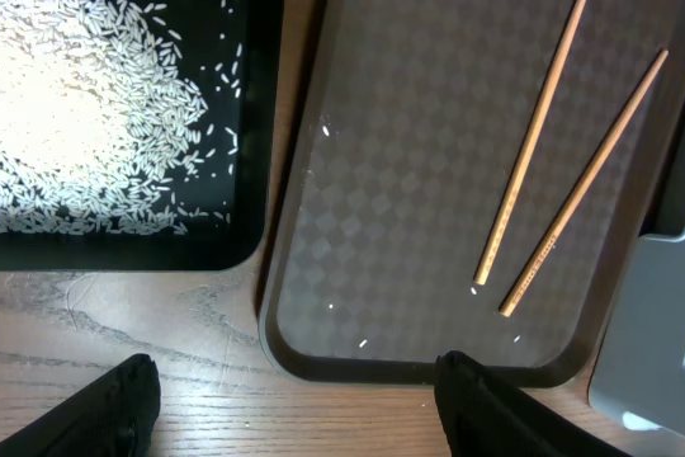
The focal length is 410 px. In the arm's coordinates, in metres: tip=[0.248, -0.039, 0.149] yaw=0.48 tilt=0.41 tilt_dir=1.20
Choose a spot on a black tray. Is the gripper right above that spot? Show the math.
Black tray: at (218, 245)
Spot straight below the gripper: (212, 244)
Gap right in the picture ≈ 0.004 m
Gap up in the picture ≈ -0.002 m
Picture right, in the arm's axes = (cos(yaw), sin(yaw)) = (cos(0.48), sin(0.48)) = (0.887, 0.462)
Picture up, in the arm's axes = (-sin(yaw), cos(yaw)) = (-0.462, 0.887)
Move = gap right × picture right + gap up × picture up = 0.004 × (0.887, 0.462) + (-0.002) × (-0.462, 0.887) = (0.004, 0.000) m
New position = tip + move = (0.248, -0.039) + (0.004, 0.000) = (0.252, -0.039) m
Distance to move = √(0.004² + 0.000²) = 0.004 m
Lined up (within 0.02 m)? 0.004 < 0.02, so yes
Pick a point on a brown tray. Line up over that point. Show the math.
Brown tray: at (430, 71)
Spot straight below the gripper: (212, 244)
Gap right in the picture ≈ 0.139 m
Gap up in the picture ≈ 0.101 m
Picture right, in the arm's axes = (cos(yaw), sin(yaw)) = (cos(0.48), sin(0.48)) = (0.887, 0.462)
Picture up, in the arm's axes = (-sin(yaw), cos(yaw)) = (-0.462, 0.887)
Move = gap right × picture right + gap up × picture up = 0.139 × (0.887, 0.462) + 0.101 × (-0.462, 0.887) = (0.077, 0.154) m
New position = tip + move = (0.248, -0.039) + (0.077, 0.154) = (0.325, 0.115) m
Distance to move = √(0.077² + 0.154²) = 0.172 m
Already lined up (within 0.02 m)? 0.172 ≥ 0.02, so no
